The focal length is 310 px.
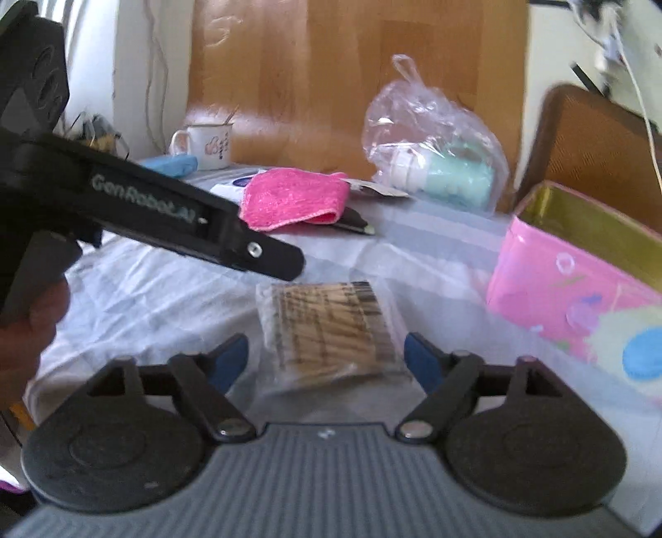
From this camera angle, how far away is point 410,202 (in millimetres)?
416

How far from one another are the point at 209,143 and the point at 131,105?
430 mm

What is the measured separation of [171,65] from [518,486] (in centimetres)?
90.9

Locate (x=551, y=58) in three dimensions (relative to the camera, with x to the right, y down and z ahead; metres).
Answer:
(0.355, -0.358, 0.302)

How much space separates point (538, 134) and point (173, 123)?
2.694ft

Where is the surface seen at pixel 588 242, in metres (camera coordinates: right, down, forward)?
(0.379, -0.054, 0.334)

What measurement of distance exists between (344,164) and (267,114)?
196 millimetres

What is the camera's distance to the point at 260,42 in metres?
0.467

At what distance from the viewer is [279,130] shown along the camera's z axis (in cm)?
55.5

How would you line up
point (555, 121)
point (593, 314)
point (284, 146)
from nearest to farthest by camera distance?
point (593, 314)
point (555, 121)
point (284, 146)

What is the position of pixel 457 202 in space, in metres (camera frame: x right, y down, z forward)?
(0.178, -0.109, 0.403)

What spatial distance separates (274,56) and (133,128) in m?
0.456

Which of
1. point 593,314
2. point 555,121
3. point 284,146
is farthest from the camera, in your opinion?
point 284,146

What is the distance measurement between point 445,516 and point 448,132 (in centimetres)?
45.1

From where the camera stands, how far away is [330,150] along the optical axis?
53.3 cm

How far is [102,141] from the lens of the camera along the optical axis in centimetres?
56.0

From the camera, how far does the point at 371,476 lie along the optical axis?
4.6 centimetres

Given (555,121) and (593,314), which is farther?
(555,121)

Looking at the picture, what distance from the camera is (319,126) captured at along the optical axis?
0.522 m

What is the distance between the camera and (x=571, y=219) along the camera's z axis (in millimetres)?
342

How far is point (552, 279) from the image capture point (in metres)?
0.162

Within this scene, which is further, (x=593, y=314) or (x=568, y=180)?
(x=568, y=180)

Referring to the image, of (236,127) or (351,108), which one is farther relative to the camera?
(236,127)
